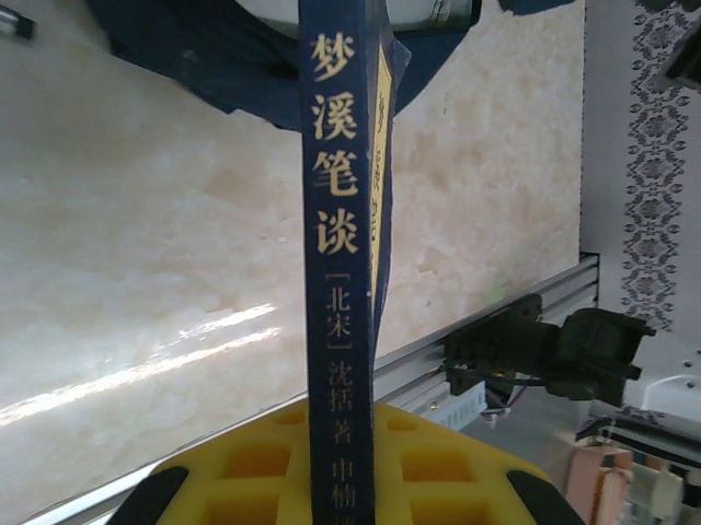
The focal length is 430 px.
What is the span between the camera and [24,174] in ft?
0.690

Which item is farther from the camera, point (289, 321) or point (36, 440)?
point (289, 321)

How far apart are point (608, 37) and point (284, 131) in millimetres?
602

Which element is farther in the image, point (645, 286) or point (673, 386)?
point (645, 286)

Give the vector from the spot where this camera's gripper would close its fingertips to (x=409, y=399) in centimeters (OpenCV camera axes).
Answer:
(6.4, 9.7, 32.9)

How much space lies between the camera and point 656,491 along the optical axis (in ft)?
2.427

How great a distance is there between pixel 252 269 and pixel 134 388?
103 millimetres

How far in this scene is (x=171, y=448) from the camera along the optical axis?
0.893 feet

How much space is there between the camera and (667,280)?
2.094 feet

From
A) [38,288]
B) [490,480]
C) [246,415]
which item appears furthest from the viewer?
[246,415]

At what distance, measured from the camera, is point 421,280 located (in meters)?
0.416

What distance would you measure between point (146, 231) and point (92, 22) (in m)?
0.112

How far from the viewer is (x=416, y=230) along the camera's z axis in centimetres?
40.3

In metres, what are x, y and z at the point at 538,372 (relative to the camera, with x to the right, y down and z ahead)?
(0.205, 0.112, 0.449)

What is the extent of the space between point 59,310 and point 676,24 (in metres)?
0.777

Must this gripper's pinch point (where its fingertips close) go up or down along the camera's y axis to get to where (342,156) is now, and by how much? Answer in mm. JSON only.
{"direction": "up", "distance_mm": 47}

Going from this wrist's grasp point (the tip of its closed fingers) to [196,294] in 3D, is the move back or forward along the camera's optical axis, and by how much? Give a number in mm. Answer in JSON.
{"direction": "forward", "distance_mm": 180}

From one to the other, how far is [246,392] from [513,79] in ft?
1.438

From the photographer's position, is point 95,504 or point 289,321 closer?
point 95,504

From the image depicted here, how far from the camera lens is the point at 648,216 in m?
0.640

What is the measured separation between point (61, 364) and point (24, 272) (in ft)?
0.172

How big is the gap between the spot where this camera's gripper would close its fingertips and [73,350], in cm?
20.2

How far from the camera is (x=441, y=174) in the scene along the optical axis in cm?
42.0

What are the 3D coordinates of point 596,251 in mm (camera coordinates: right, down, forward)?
(417, -25, 705)

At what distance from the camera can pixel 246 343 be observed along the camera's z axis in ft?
0.985

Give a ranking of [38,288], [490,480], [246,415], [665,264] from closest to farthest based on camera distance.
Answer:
1. [490,480]
2. [38,288]
3. [246,415]
4. [665,264]

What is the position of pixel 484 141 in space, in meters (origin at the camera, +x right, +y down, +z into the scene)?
(0.152, -0.134, 0.461)
